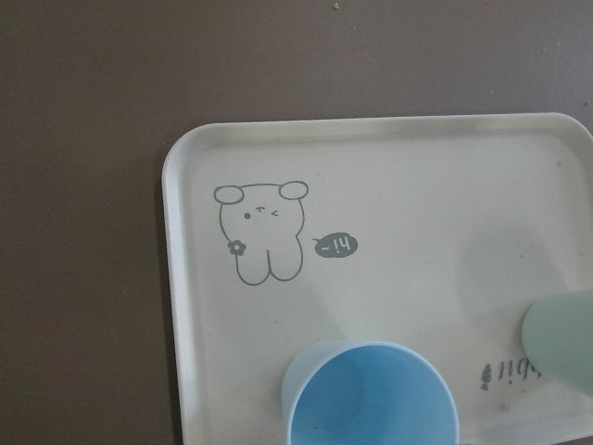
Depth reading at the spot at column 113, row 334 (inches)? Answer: 9.7 in
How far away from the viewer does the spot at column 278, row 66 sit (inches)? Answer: 11.4 in
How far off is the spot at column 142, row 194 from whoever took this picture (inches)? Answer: 10.2 in
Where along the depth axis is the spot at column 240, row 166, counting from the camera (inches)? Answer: 10.7 in
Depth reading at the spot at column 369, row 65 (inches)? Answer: 11.9 in
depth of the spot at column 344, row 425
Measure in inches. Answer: 10.2 in
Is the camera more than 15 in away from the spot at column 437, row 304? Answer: no
